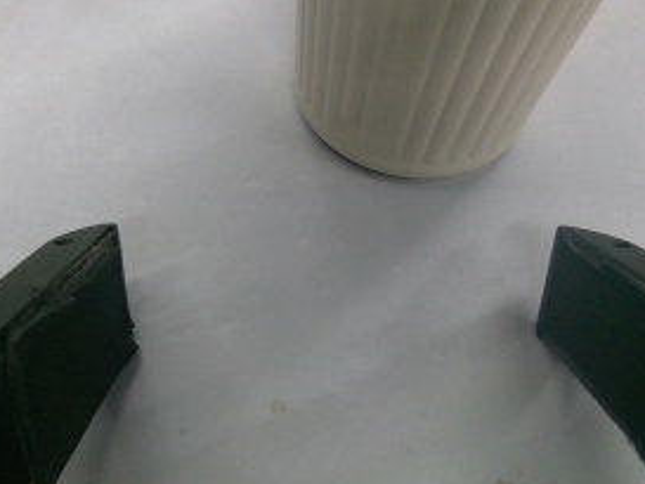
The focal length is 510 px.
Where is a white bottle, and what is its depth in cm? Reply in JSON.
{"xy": [428, 57], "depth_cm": 8.8}
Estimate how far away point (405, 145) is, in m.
0.11
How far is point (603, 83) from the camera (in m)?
0.13
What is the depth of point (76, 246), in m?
0.08
